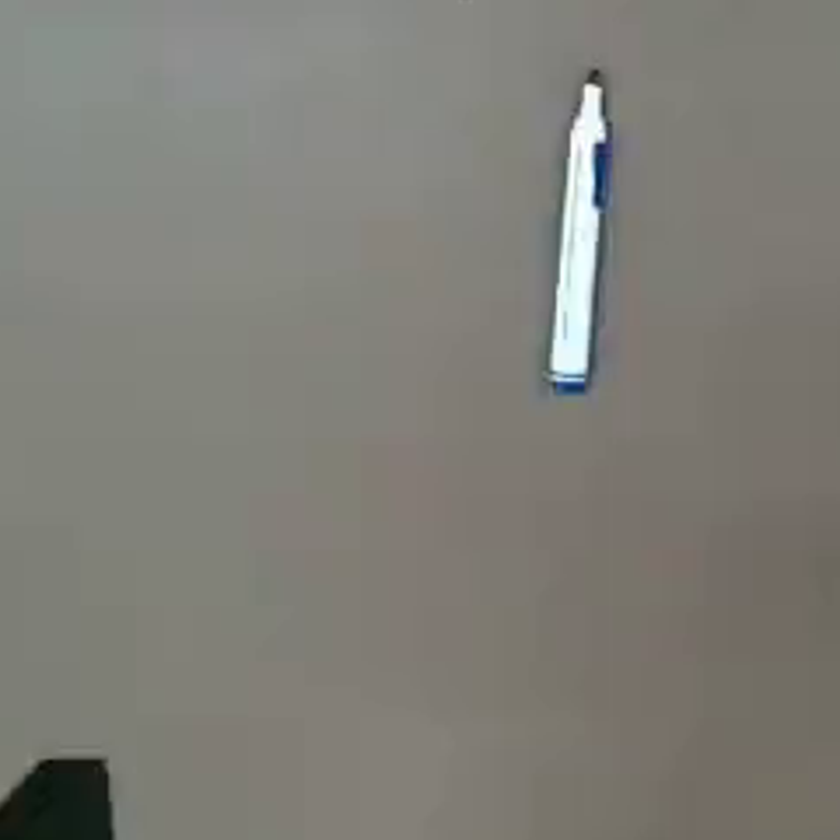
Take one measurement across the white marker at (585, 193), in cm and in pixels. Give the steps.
Physical size ≈ 13.7 cm
Edge pixels: (567, 391), (597, 70)
Apparent size = √((597 − 567)² + (391 − 70)²) = 322 px
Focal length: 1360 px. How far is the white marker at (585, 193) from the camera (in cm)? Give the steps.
Distance from the camera = focal length × physical size ÷ apparent size = 1360 × 13.7 ÷ 322 = 57.9 cm
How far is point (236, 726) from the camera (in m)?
0.616
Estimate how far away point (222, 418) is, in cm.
60.1
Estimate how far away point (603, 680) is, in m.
0.608
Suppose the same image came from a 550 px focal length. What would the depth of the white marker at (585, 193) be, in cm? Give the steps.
Distance from the camera = focal length × physical size ÷ apparent size = 550 × 13.7 ÷ 322 = 23.4 cm
